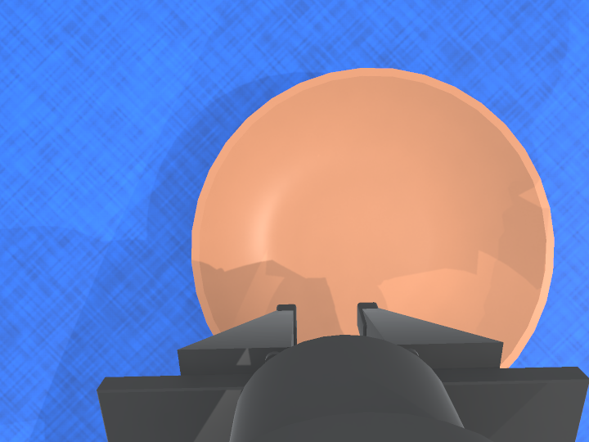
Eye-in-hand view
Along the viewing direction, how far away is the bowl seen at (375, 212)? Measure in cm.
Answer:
Around 18 centimeters.
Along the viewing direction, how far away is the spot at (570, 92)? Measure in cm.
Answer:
Around 18 centimeters.
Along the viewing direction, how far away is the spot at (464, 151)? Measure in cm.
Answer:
Around 17 centimeters.
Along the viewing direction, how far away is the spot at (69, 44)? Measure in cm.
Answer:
Around 18 centimeters.
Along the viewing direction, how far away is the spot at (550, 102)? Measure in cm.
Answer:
Around 18 centimeters.
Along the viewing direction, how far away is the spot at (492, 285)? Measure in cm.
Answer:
Around 17 centimeters.
